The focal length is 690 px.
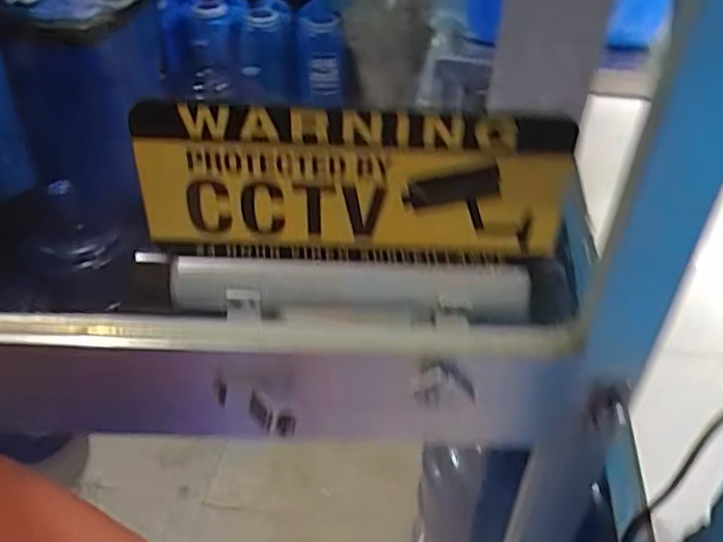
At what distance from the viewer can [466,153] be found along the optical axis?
14.26 inches

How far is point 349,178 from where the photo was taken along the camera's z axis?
0.367 metres

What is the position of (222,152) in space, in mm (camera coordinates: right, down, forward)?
(-72, -62, 361)

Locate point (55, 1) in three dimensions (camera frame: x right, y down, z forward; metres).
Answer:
(-0.755, -0.666, 1.720)

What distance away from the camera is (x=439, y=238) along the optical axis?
39.5 cm

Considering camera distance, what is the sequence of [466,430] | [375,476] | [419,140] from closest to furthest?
[419,140] < [466,430] < [375,476]

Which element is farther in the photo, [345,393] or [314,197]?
[345,393]

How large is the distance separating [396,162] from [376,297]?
5.60 inches

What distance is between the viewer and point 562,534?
609mm

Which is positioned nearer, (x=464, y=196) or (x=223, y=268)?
(x=464, y=196)

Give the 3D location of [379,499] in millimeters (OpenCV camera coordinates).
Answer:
(42, 525, 1577)

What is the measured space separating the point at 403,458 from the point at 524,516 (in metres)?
0.986

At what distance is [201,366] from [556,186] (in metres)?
0.243

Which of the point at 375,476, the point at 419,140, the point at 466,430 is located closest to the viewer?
the point at 419,140

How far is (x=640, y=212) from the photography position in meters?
0.377

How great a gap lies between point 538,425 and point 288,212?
9.48 inches

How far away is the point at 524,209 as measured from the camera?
15.12 inches

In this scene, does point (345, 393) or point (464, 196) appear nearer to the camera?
point (464, 196)

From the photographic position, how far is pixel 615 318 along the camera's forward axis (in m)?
0.427

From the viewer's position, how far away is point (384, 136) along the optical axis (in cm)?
35.8

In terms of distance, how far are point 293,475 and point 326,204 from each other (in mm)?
1315

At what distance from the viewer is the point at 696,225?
1.275 feet

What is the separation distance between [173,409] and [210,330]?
6.7cm
